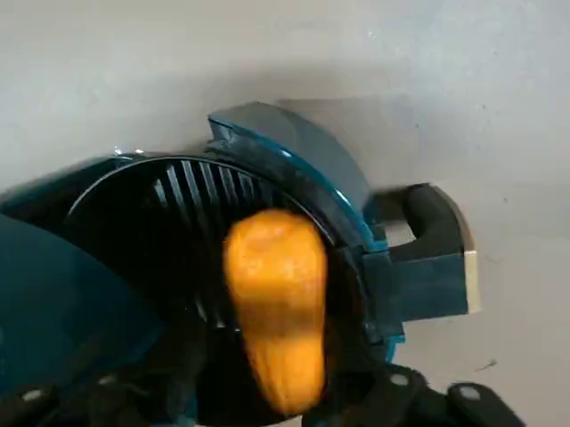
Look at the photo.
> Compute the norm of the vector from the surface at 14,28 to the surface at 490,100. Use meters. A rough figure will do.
Looks like 0.37 meters.
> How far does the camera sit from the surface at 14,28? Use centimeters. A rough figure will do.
28 centimeters from the camera.
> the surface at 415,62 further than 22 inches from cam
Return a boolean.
False
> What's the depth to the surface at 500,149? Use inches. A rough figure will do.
10 inches from the camera.
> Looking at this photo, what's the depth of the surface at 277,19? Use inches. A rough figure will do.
About 10 inches.
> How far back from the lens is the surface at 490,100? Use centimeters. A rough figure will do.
24 centimeters, roughly.
